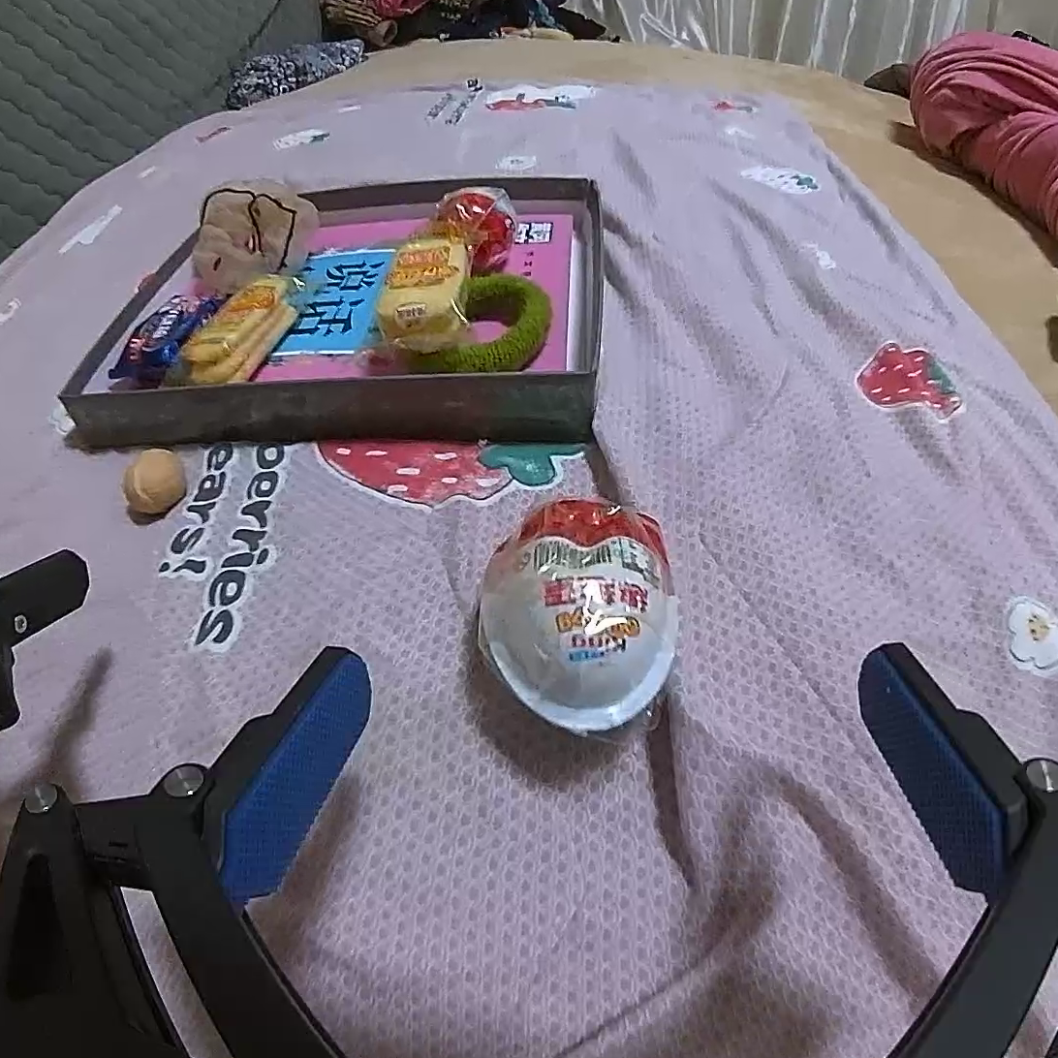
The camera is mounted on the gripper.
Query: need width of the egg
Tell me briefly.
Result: The egg: about 5.4 cm.
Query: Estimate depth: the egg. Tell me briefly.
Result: Approximately 13.8 cm.
